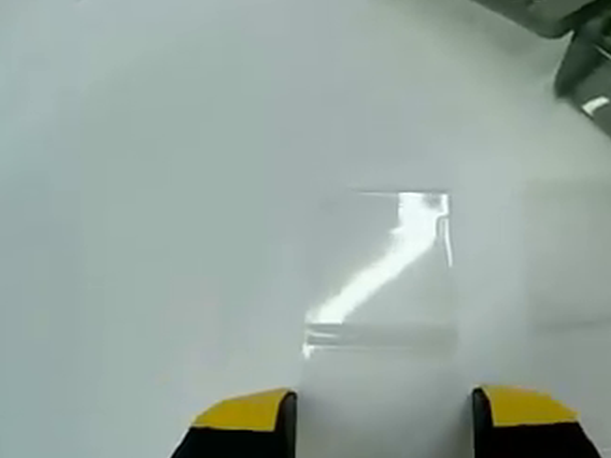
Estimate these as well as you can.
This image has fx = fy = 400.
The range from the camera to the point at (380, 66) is 17.8 centimeters.
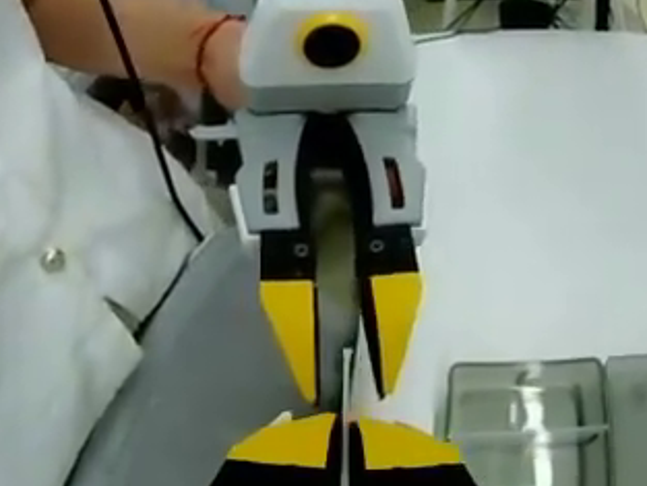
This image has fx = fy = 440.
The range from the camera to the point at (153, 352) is 24.9 centimeters.
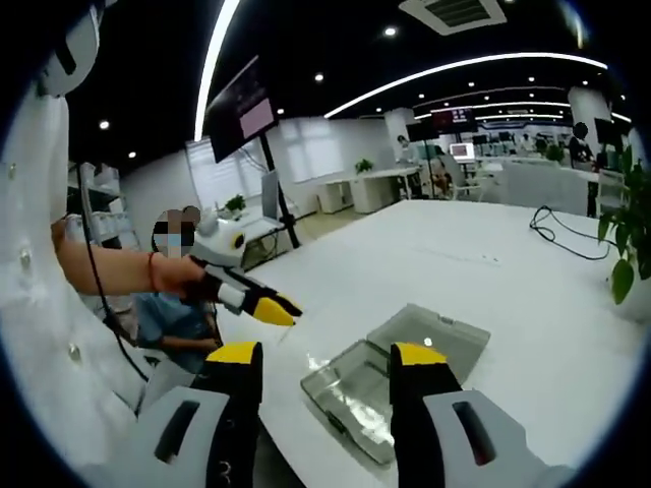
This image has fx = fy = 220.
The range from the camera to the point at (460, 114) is 183.7 centimeters.
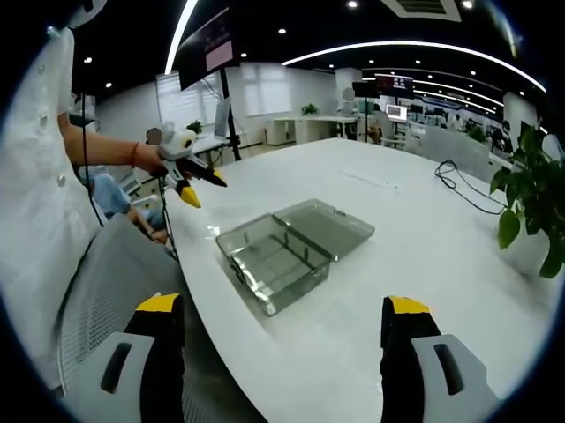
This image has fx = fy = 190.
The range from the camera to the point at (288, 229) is 31.8 centimeters.
